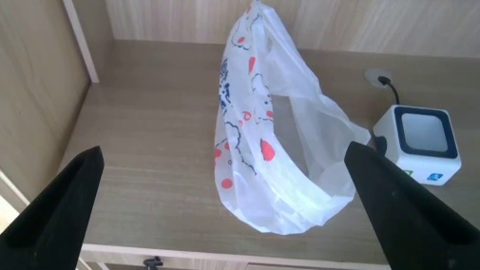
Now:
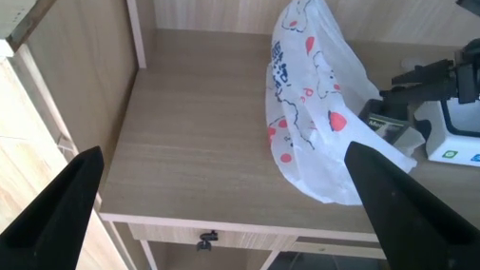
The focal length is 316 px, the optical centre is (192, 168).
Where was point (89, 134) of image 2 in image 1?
[25, 157]
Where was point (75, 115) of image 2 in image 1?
[0, 140]
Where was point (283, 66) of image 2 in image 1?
[227, 86]
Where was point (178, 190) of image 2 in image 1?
[118, 215]
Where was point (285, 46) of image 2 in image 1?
[231, 64]
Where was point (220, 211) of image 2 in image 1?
[160, 237]
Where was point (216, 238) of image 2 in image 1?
[160, 263]
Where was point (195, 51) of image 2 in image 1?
[152, 64]
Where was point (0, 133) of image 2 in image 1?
out of view
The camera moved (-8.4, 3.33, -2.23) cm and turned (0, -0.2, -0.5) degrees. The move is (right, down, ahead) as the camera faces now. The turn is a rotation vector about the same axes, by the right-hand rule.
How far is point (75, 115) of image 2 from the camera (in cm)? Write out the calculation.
Same point in image 1: (0, 140)
Lens distortion: small
Corrected for the turn = (0, 140) rotated by (0, 0.2, 0.5) degrees = (2, 138)
Shift in x = 2 - 75 = -73 px
Pixels from centre = 2 - 192 = -190 px
Depth = (focal length * move right - pixels from centre * move ahead) / shift = (316 * (-8.4) - (-190) * (-2.23)) / (-73) = (-2654.4 - 423.7) / (-73) = -3078.1 / (-73) = 42.2 cm
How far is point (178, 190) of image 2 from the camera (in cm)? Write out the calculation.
Same point in image 1: (118, 215)
Lens distortion: small
Corrected for the turn = (118, 215) rotated by (0, 0.2, 0.5) degrees = (119, 214)
Shift in x = 119 - 178 = -59 px
Pixels from centre = 119 - 192 = -73 px
Depth = (focal length * move right - pixels from centre * move ahead) / shift = (316 * (-8.4) - (-73) * (-2.23)) / (-59) = (-2654.4 - 162.79) / (-59) = -2817.19 / (-59) = 47.7 cm
